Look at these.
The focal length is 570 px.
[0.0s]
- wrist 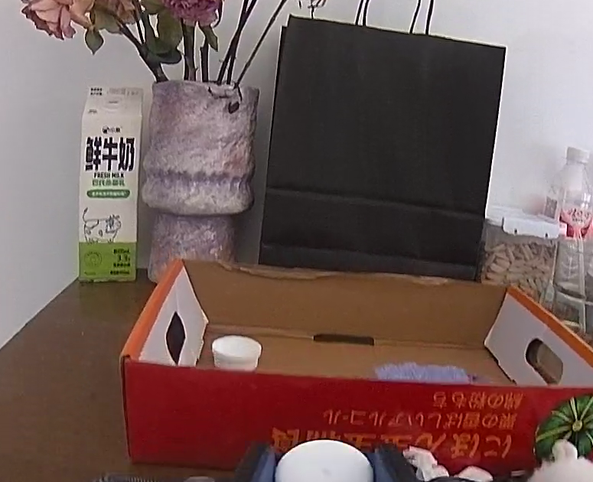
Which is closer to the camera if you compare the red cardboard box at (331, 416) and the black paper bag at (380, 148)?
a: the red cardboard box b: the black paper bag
a
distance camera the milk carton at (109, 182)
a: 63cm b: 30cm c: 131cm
a
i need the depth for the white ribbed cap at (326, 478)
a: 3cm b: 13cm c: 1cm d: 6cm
b
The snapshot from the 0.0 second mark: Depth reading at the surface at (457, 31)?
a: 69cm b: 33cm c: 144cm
a
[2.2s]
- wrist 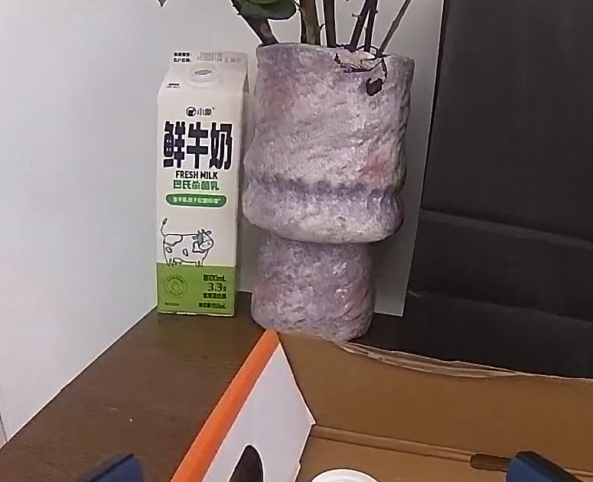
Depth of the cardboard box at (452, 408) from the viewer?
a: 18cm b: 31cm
b
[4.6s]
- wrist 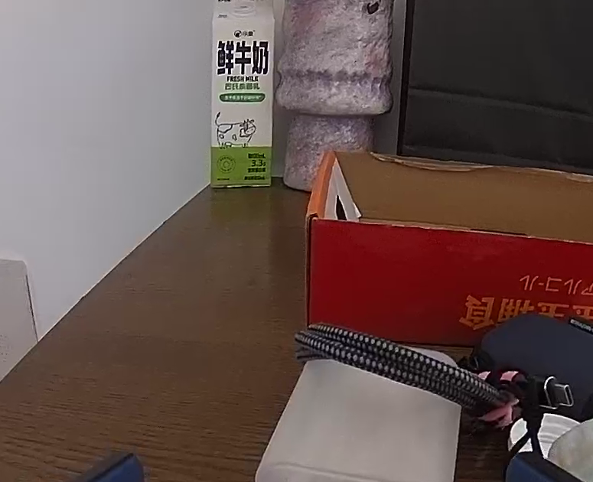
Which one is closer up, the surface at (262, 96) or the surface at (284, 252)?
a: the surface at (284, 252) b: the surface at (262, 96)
a
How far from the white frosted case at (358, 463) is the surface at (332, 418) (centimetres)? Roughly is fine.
2cm
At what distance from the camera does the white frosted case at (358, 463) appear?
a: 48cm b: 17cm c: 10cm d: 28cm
b
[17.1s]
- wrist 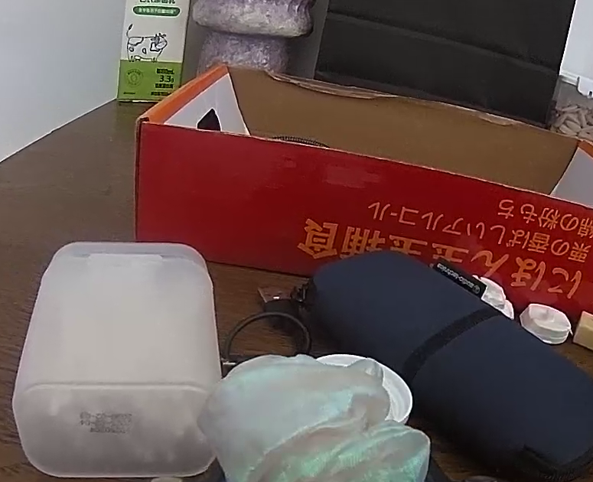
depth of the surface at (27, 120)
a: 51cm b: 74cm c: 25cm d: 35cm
b
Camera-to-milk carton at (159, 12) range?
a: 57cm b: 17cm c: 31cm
a
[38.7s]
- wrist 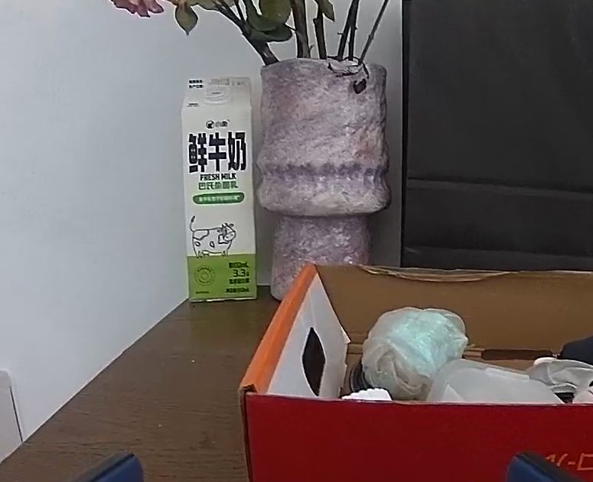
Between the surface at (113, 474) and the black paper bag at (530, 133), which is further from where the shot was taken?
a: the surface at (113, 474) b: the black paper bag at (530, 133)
b
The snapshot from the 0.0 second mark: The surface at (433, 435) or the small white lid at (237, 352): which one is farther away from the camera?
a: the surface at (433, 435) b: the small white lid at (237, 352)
b
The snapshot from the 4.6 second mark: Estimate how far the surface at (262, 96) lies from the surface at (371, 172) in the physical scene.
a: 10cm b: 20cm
b
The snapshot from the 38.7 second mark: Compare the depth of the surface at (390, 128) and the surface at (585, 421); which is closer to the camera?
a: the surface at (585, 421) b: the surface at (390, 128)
a
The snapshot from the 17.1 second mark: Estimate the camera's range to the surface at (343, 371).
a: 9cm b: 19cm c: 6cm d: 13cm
d
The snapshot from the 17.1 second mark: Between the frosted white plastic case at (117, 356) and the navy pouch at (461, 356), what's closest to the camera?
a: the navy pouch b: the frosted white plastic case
b
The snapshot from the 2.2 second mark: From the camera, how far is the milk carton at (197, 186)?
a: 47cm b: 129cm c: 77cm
a
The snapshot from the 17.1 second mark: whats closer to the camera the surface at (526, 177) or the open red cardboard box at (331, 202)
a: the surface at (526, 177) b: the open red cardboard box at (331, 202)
b
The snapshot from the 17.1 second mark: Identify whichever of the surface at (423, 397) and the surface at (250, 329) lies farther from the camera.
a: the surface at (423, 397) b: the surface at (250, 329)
b
